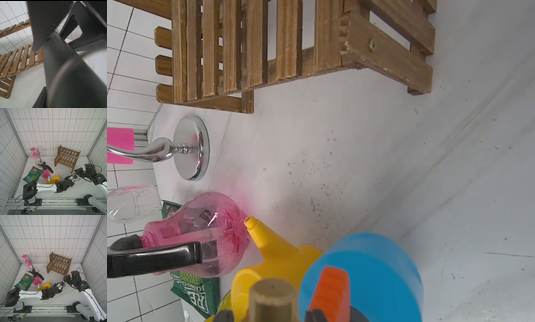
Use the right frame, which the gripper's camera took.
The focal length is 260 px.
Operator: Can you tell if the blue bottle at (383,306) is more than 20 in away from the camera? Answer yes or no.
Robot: No.
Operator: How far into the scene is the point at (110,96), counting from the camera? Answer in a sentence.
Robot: Looking through the camera, the point at (110,96) is about 63.0 cm away.
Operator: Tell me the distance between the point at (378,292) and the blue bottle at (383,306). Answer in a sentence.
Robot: The direct distance between the point at (378,292) and the blue bottle at (383,306) works out to 0.9 cm.
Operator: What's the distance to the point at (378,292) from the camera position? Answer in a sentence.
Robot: The depth of the point at (378,292) is 19.2 cm.
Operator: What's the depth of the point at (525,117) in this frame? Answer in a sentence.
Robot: The depth of the point at (525,117) is 26.7 cm.
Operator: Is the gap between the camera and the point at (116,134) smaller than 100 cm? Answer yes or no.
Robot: Yes.
